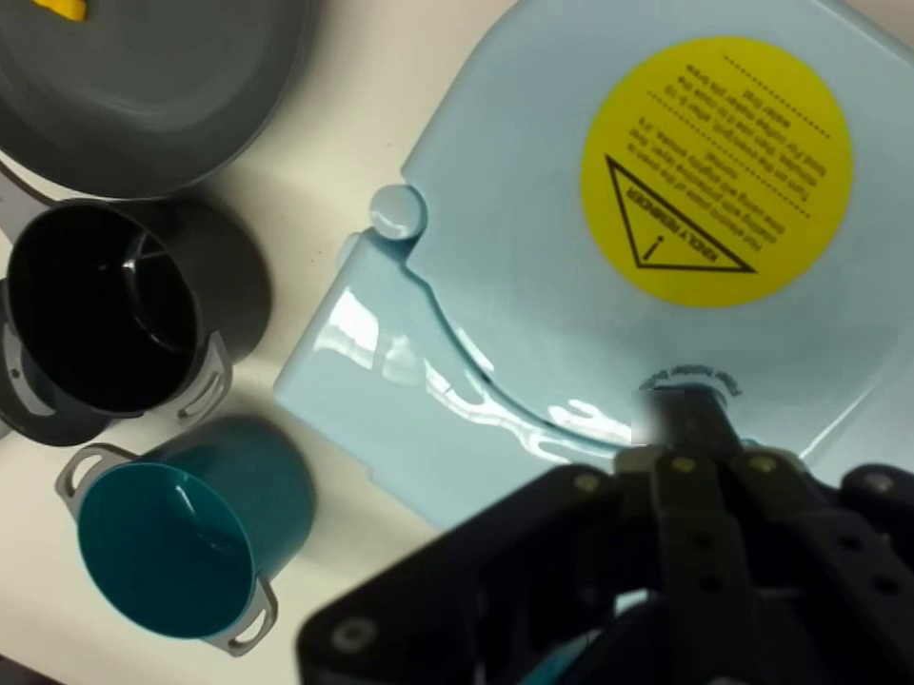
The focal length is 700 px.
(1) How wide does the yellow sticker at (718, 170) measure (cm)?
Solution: Around 7 cm, I'd say.
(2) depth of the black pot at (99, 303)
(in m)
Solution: 0.42 m.
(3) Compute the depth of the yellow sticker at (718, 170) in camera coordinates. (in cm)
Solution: It's about 17 cm away.
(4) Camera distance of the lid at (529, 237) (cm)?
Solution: It's about 18 cm away.
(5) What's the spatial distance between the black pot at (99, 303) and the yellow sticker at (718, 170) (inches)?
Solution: Close to 16 in.
